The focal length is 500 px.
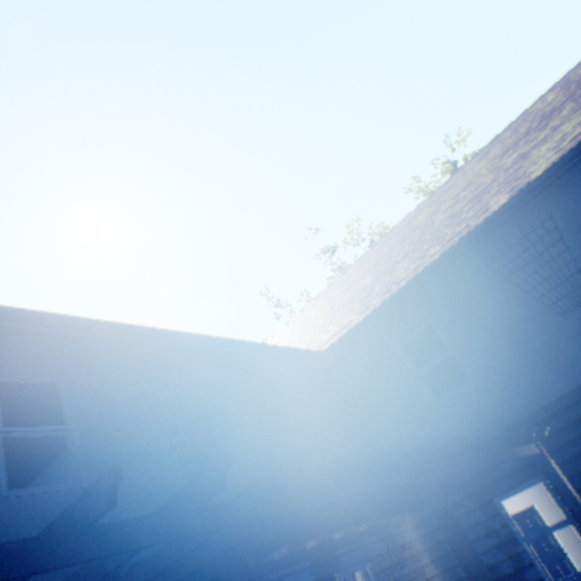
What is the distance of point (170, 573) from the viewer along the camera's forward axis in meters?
5.50

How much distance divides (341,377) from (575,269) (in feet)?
17.6

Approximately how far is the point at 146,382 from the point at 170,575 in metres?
3.15

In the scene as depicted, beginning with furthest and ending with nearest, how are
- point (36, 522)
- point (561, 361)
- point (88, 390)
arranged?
point (561, 361) → point (88, 390) → point (36, 522)

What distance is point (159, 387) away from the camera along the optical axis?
8.09m

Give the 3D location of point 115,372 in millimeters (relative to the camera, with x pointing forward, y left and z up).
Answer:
(7656, 2747, -1290)

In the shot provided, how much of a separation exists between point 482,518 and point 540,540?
15.2 feet

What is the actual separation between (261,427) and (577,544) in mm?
13479

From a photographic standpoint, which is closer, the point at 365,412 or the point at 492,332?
the point at 492,332

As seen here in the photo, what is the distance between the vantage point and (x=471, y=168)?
603 inches

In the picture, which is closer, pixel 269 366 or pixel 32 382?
pixel 32 382

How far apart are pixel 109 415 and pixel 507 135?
13386mm

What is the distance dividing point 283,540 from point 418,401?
17.3 ft

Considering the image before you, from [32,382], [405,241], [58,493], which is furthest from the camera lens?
[405,241]

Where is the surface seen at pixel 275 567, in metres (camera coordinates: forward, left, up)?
(7.38, 0.25, -4.07)

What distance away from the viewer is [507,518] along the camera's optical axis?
9504mm

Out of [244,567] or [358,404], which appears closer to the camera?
[244,567]

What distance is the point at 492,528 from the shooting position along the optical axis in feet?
31.6

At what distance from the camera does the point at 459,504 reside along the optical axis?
1007 cm

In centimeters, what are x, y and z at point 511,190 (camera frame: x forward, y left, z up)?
(1053, -444, 202)

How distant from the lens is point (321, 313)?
53.0 feet

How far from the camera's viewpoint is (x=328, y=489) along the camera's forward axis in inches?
169

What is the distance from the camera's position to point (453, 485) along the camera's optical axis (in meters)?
10.1
